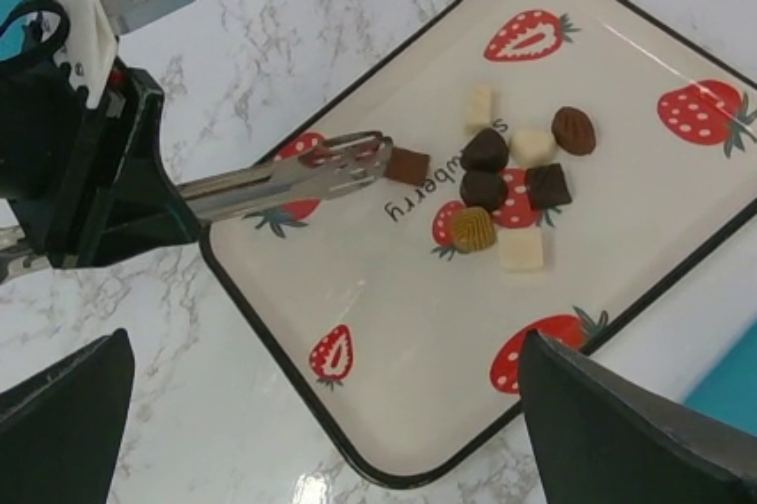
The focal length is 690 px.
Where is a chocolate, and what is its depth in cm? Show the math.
Location: (571, 128)
Edges: (573, 107), (573, 155)
Span in pixels = 155 - 107 = 48 px
Actual span ≈ 3.3 cm
Depth = focal length · actual span / span in pixels = 690 · 3.3 / 48 = 47.4 cm
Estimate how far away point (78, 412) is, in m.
0.119
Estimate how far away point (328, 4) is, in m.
0.599
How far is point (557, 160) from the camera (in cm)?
47.6
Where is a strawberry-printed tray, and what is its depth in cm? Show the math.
Location: (394, 329)
Edges: (286, 373), (685, 41)
Span in pixels = √((685 - 286)² + (373 - 41)²) = 519 px
Actual span ≈ 35.4 cm
Depth = focal length · actual span / span in pixels = 690 · 35.4 / 519 = 47.1 cm
